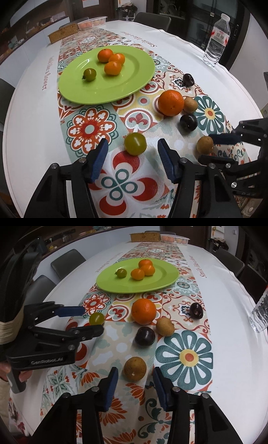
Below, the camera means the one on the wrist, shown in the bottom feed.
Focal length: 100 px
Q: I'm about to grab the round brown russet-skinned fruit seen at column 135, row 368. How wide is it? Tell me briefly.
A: Close to 30 mm.
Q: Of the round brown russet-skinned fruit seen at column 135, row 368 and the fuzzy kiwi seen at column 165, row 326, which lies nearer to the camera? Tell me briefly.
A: Looks like the round brown russet-skinned fruit.
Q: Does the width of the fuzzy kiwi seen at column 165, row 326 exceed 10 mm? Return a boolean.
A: true
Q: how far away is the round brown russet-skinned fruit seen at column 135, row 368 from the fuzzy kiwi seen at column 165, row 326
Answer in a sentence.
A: I get 68 mm.
